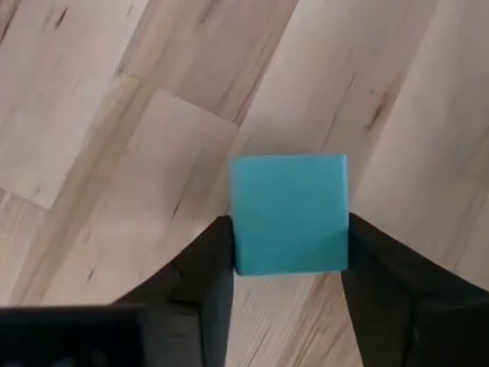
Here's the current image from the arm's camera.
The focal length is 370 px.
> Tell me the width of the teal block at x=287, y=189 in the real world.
3.0 cm.
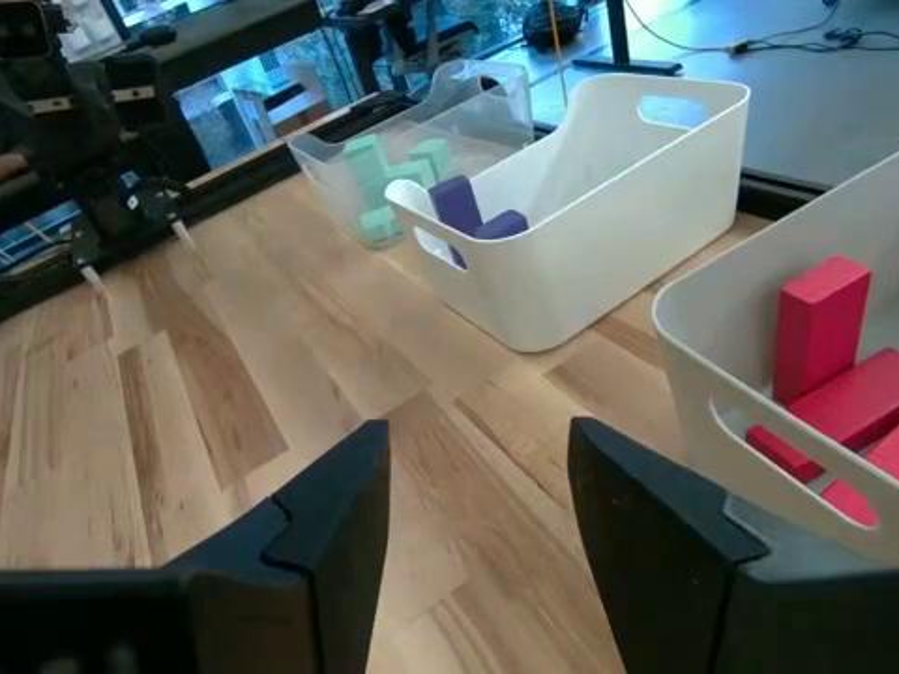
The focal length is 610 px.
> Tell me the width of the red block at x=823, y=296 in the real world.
3.2 cm.
